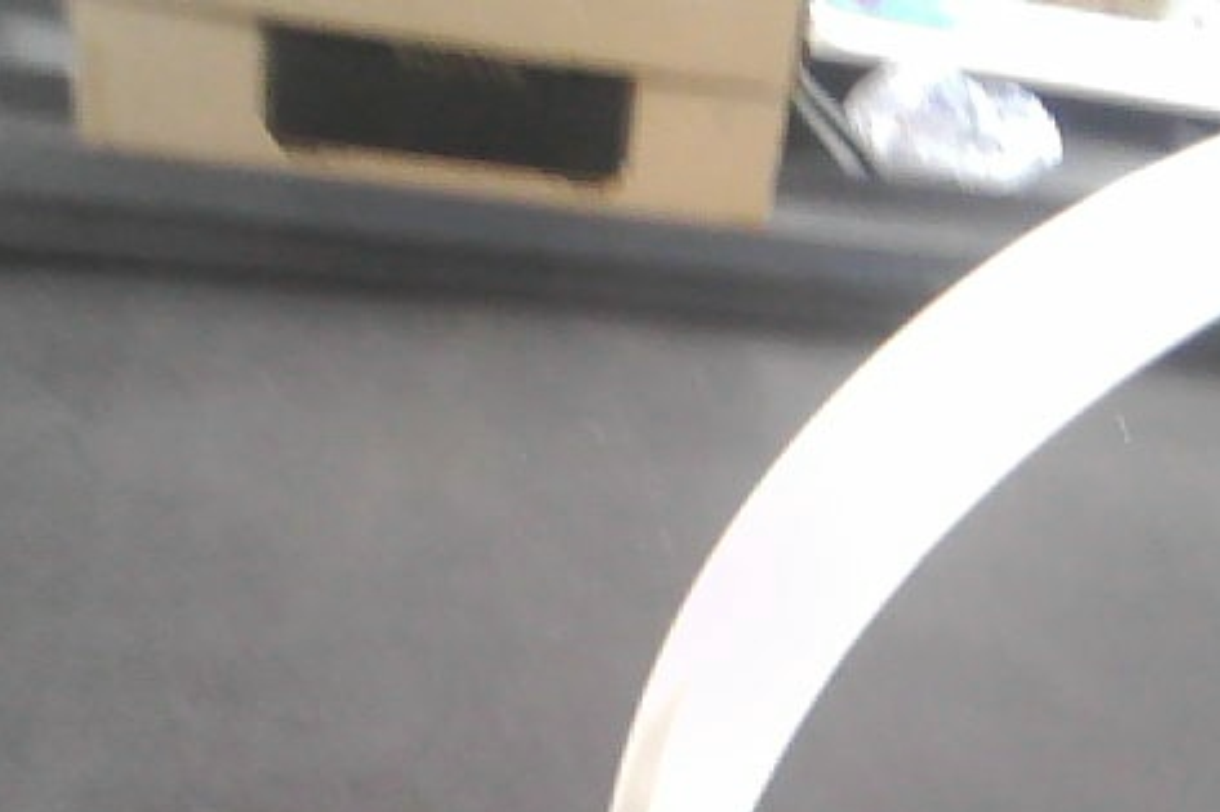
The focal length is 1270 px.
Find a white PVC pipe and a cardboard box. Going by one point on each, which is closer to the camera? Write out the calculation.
White PVC pipe: pixel (1203, 230), depth ≈ 9.0 cm
Cardboard box: pixel (602, 104), depth ≈ 85.4 cm
Comparison: 9.0 < 85.4
Closer: white PVC pipe
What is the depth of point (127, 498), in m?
0.642
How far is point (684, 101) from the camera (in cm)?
86.3
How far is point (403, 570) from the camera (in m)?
0.632
